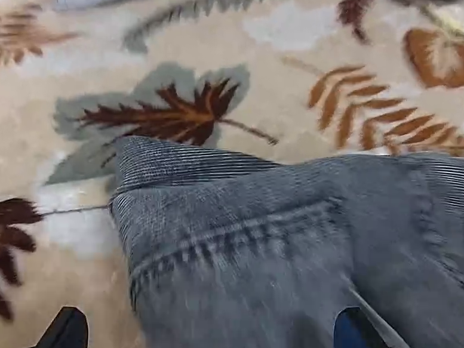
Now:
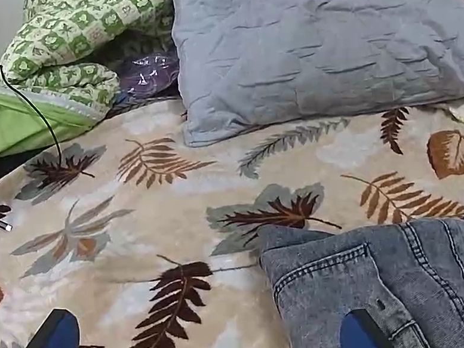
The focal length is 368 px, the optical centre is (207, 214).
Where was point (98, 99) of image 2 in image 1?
out of view
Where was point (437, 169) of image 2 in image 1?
[420, 73]
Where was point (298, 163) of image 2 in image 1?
[214, 37]
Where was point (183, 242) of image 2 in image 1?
[10, 158]
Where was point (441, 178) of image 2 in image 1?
[426, 88]
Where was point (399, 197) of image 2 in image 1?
[369, 104]
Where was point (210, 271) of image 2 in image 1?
[37, 215]
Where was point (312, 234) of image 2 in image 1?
[219, 160]
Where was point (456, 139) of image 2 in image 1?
[440, 43]
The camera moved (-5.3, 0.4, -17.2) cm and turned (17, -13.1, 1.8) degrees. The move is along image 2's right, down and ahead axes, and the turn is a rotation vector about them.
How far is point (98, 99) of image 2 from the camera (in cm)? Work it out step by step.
In image 1: out of view, so can't triangulate
Estimated depth ≈ 64.6 cm
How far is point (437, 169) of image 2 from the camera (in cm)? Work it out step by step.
In image 1: (420, 73)
Lens distortion: too large to triangulate
Estimated depth ≈ 45.0 cm
